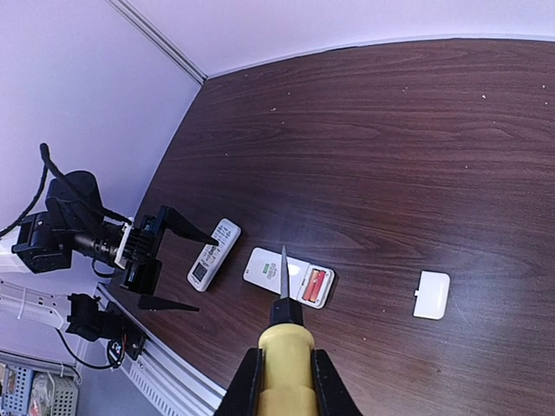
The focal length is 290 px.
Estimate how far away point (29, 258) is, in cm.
29.5
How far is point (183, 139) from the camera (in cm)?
76.2
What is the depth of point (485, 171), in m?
0.326
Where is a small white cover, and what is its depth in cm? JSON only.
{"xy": [432, 290], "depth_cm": 30.0}
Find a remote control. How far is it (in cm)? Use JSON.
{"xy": [226, 233], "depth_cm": 49.3}
